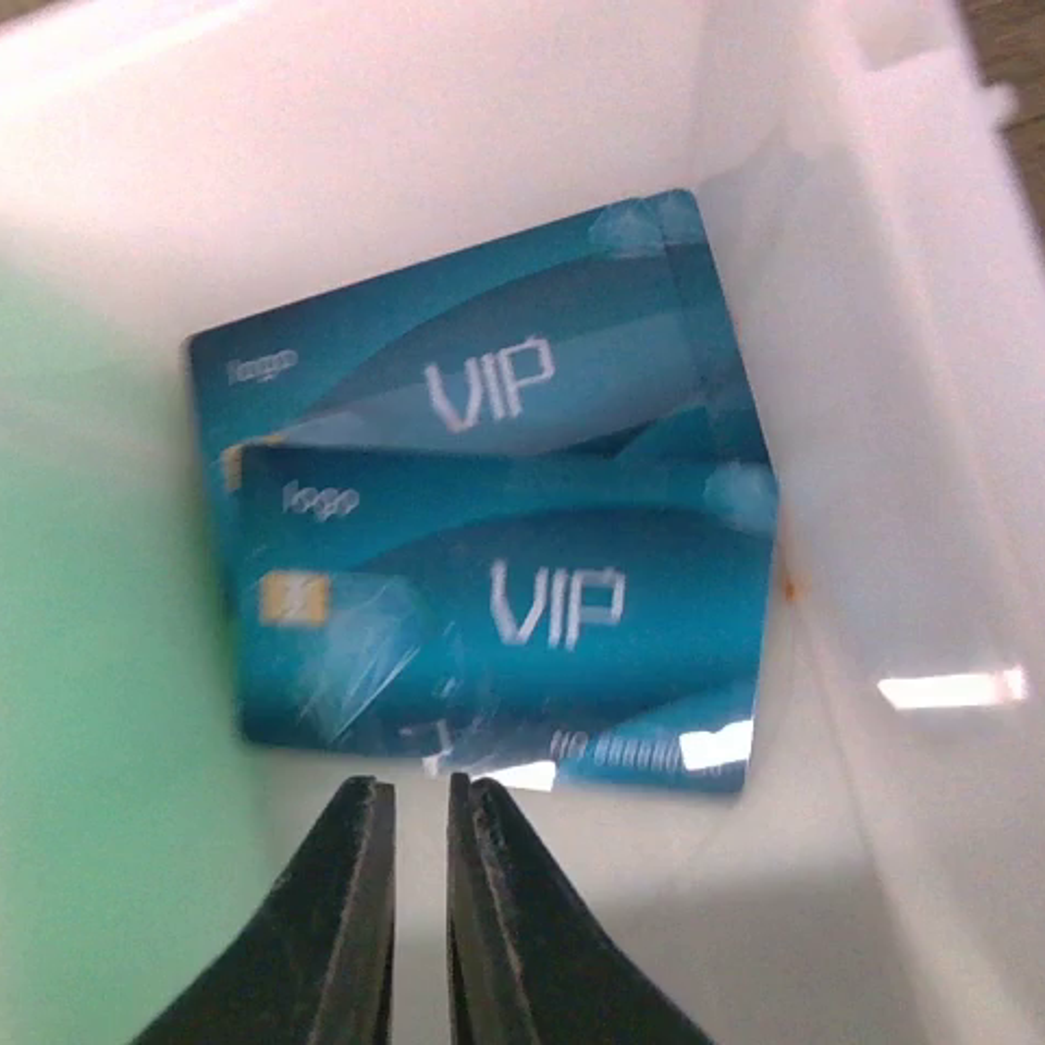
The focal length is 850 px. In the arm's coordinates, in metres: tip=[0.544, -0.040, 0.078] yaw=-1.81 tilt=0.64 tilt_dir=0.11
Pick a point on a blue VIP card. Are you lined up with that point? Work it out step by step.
Blue VIP card: pixel (482, 615)
Going straight down, the gripper lands at: (486, 777)
Gap right in the picture ≈ 0.000 m
Gap up in the picture ≈ 0.026 m
Picture right, in the arm's axes = (cos(yaw), sin(yaw)) = (cos(-1.81), sin(-1.81)) = (-0.237, -0.972)
Picture up, in the arm's axes = (-sin(yaw), cos(yaw)) = (0.972, -0.237)
Move = gap right * picture right + gap up * picture up = 0.000 * (-0.237, -0.972) + 0.026 * (0.972, -0.237) = (0.025, -0.006) m
New position = tip + move = (0.544, -0.040) + (0.025, -0.006) = (0.569, -0.046) m
Distance to move = sqrt(0.025^2 + (-0.006)^2) = 0.026 m
Lined up (within 0.02 m)? 0.026 >= 0.02, so no
